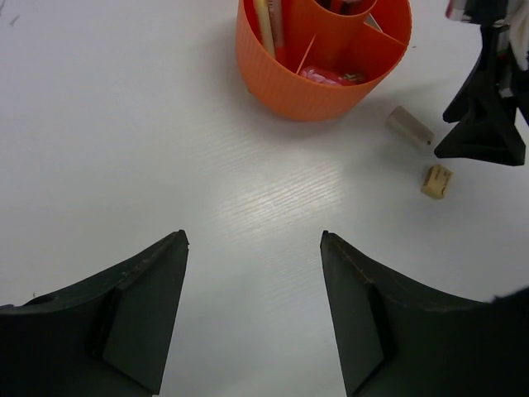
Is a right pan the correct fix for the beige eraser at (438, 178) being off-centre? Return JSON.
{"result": "yes"}
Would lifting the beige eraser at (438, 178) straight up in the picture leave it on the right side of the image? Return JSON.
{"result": "yes"}
